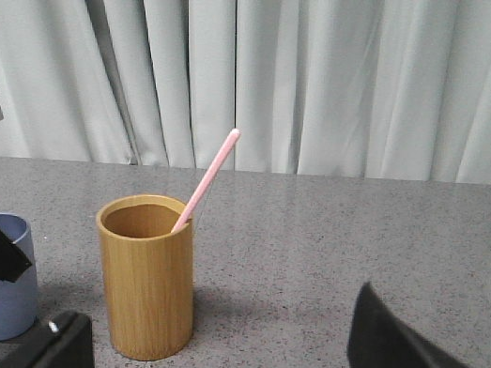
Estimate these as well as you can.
From the camera's view, is the blue cup to the left of my hand? Write 1 for yes and 0 for no.
1
From the camera's viewpoint, is the gripper to the left of the bamboo cylinder? Write 1 for yes and 0 for no.
0
Would the fingertips stop short of the blue cup with the gripper advancing 11cm? Write 1 for yes and 0 for no.
1
